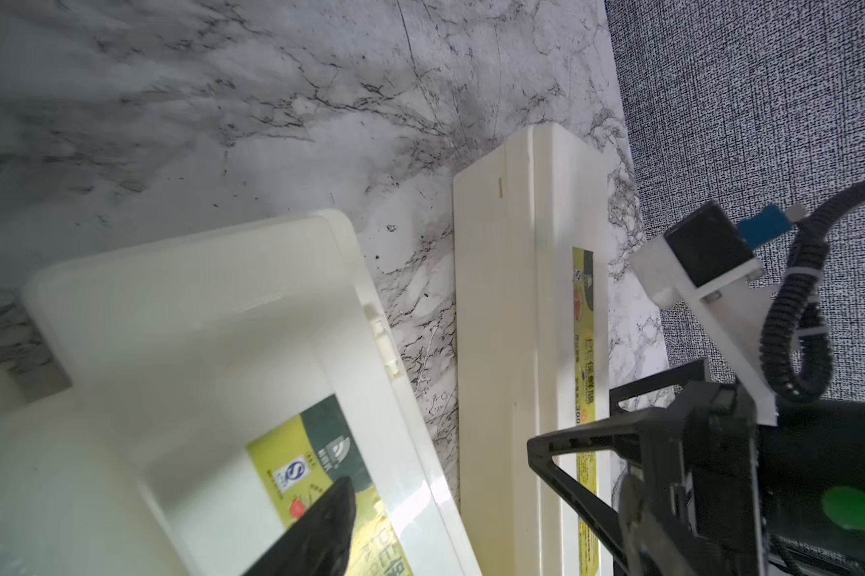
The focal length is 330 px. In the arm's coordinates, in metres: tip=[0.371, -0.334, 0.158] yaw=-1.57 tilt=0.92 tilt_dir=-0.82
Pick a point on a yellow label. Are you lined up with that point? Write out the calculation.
Yellow label: at (584, 291)
Where the gripper would land if lowered straight down: (386, 446)
Gap right in the image ≈ 0.133 m
Gap up in the image ≈ 0.071 m
Image right, in the arm's axes = (cos(yaw), sin(yaw)) = (cos(-1.57), sin(-1.57)) = (0.001, -1.000)
Image up, in the arm's axes = (-sin(yaw), cos(yaw)) = (1.000, 0.001)
Move = gap right · image right + gap up · image up = 0.133 · (0.001, -1.000) + 0.071 · (1.000, 0.001) = (0.071, -0.133) m
Target = tip + move = (0.371, -0.334) + (0.071, -0.133) = (0.442, -0.467) m
Length of the move = √(0.071² + (-0.133)²) = 0.151 m
Lined up (within 0.02 m)? 0.151 ≥ 0.02, so no
